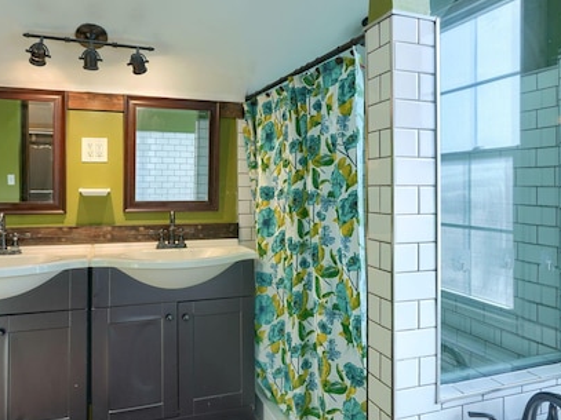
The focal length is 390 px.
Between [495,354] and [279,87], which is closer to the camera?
[495,354]

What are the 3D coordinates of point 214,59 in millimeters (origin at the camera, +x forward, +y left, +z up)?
(2008, 357, 796)

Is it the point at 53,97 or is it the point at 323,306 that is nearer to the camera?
the point at 323,306

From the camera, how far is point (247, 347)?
2076mm

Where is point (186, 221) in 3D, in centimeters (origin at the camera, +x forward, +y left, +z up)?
(232, 58, -6)

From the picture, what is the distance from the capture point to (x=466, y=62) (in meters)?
1.40

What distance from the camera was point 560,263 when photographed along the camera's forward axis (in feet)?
4.93

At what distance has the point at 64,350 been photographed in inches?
67.0

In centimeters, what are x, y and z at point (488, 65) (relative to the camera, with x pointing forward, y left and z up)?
(147, -72, 51)

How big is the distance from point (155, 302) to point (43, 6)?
4.63ft

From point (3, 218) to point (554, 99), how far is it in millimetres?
2436

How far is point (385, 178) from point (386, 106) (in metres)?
0.20

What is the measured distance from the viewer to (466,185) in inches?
54.6

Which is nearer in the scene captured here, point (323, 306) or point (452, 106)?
point (452, 106)

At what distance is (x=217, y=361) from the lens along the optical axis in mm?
2003

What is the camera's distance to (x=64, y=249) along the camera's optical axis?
200cm

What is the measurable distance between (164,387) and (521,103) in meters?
1.92

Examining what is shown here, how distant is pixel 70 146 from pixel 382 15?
1702mm

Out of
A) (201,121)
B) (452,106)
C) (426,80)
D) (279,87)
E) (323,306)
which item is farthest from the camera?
(201,121)

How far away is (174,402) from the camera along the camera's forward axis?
6.26ft

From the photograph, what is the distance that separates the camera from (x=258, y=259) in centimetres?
213

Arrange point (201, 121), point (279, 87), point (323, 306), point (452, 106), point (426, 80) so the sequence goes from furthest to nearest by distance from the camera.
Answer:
1. point (201, 121)
2. point (279, 87)
3. point (323, 306)
4. point (452, 106)
5. point (426, 80)

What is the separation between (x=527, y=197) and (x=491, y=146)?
0.21 meters
